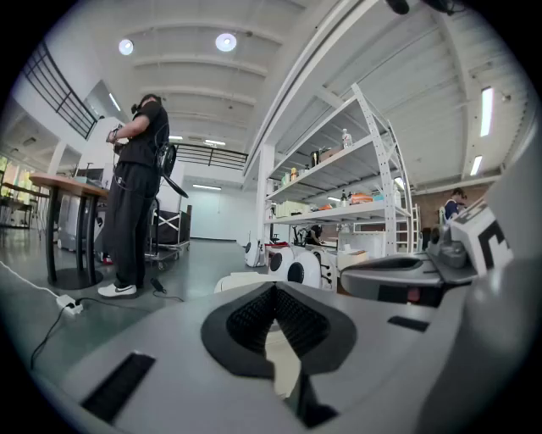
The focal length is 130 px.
What distance separates pixel (329, 133) from the camera in m?
Looks like 1.08 m.
What distance separates pixel (207, 267) from the camera in m?
Looks like 1.56 m.
What distance separates pixel (276, 264) from the camera in m?
Looks like 1.08 m.
What distance separates pixel (163, 214) from the camera in m?
Looks like 1.75 m.
What distance separates pixel (241, 106) from the camera in m?
Looks like 3.91 m.
What distance separates pixel (346, 169) from the camera in m?
Looks like 1.01 m.
Work out how far pixel (212, 115) is from the camera's viewpoint. I need it in m.
Pixel (212, 115) sits about 4.17 m away.
